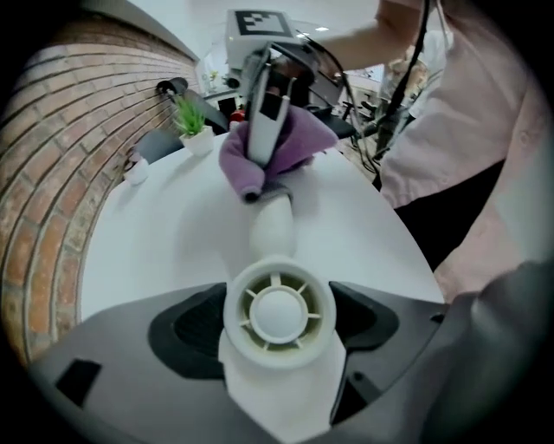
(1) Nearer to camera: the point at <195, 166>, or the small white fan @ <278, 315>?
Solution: That would be the small white fan @ <278, 315>.
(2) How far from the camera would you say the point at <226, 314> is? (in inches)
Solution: Maybe 2.7 in.
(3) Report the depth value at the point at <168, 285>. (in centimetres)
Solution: Roughly 11.1 cm.
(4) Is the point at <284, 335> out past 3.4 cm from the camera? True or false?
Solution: true
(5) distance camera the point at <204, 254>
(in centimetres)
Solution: About 12.9 cm from the camera.
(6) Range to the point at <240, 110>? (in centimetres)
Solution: I'd estimate 74.8 cm.
